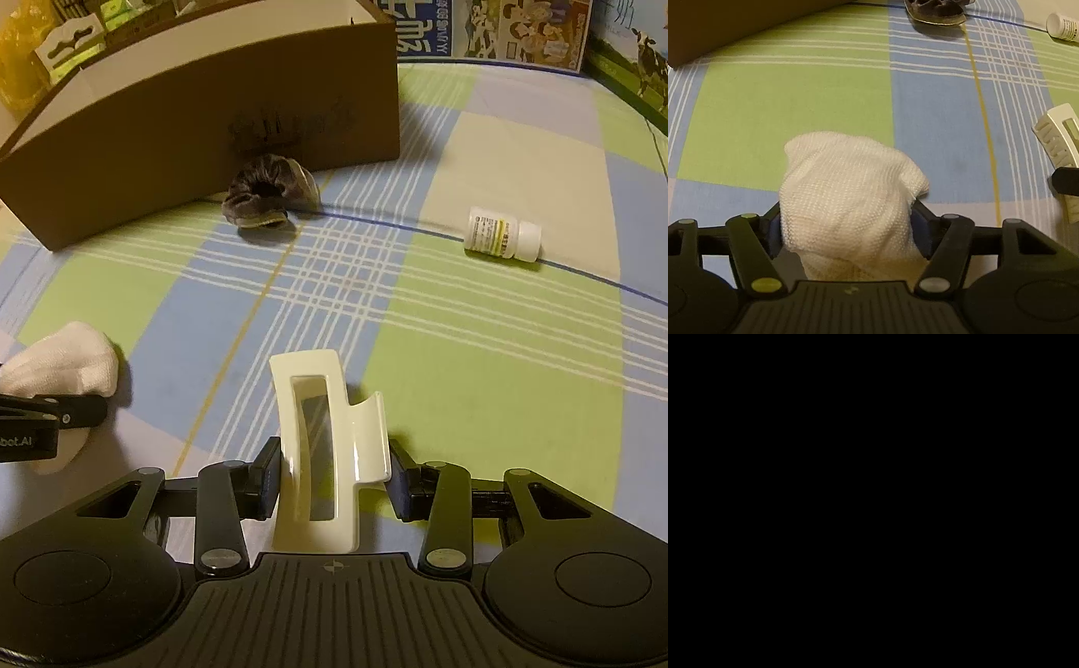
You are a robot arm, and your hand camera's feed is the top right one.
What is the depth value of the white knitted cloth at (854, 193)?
12.8 centimetres
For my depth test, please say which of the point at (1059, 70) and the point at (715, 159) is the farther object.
the point at (1059, 70)
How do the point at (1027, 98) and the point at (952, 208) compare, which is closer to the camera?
the point at (952, 208)
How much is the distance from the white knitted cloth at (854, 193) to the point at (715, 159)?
9.9 centimetres
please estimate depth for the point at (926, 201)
17.5 centimetres
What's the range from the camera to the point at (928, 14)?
19.4 centimetres
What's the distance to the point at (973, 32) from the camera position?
21.8 centimetres
